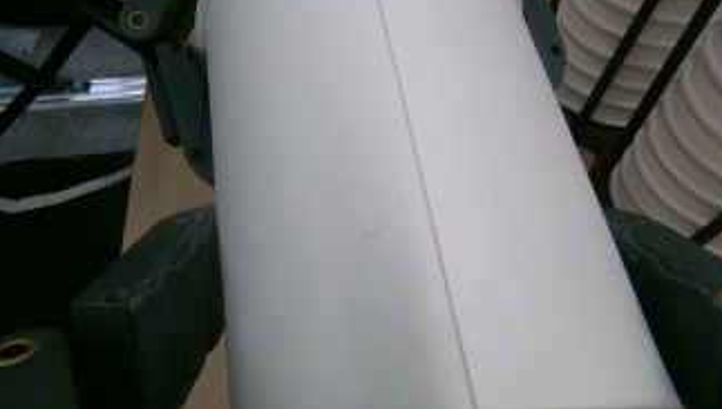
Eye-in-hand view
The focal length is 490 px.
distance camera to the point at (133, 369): 6.5 cm
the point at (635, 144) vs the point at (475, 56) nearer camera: the point at (475, 56)
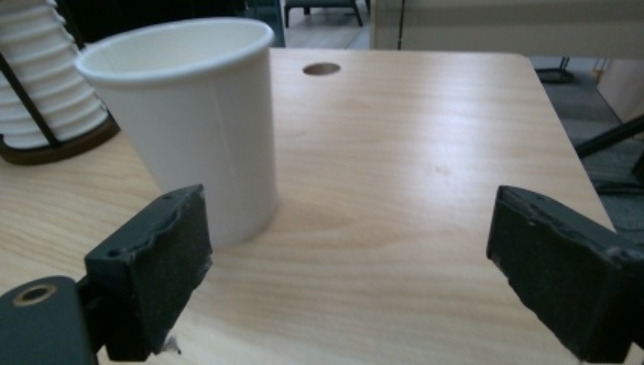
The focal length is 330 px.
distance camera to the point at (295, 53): 49.2 cm
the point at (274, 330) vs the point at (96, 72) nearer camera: the point at (96, 72)
